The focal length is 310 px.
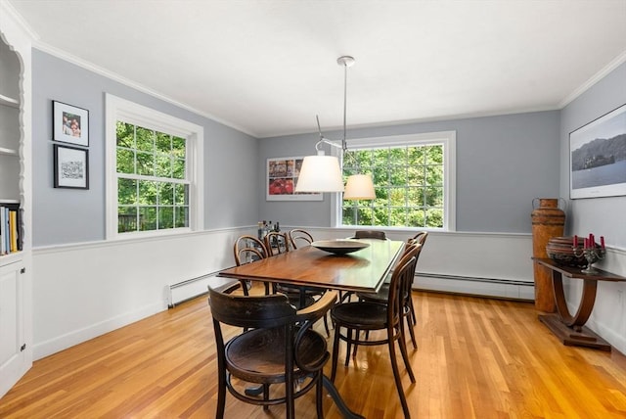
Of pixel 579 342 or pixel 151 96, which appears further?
pixel 151 96

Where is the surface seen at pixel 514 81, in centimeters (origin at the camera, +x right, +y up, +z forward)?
(199, 126, 302)

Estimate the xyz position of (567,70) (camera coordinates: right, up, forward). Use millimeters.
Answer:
(2319, 1260, 2785)

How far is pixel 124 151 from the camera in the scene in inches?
125

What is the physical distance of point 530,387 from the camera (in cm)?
202

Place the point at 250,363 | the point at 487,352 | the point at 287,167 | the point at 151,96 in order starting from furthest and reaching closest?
the point at 287,167, the point at 151,96, the point at 487,352, the point at 250,363

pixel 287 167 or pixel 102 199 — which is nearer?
pixel 102 199

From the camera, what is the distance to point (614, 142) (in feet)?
8.71

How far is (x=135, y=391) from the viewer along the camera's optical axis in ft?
6.52

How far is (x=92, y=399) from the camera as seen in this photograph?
190 cm

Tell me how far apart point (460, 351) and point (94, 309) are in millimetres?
3193

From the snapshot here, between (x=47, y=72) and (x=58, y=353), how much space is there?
2.24 metres

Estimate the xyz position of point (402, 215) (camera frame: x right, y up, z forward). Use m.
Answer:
(1.33, -0.09, 4.54)

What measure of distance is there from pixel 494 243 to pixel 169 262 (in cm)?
406

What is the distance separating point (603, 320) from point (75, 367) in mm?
4435

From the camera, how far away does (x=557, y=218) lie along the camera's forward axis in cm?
337

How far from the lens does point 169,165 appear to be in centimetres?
373

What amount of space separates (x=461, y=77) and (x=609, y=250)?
2.02m

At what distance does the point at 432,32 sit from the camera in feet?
7.12

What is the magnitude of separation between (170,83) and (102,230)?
158 cm

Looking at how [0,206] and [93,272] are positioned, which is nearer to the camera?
[0,206]

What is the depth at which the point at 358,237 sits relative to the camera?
3.75 meters

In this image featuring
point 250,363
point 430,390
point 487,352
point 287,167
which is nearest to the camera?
point 250,363
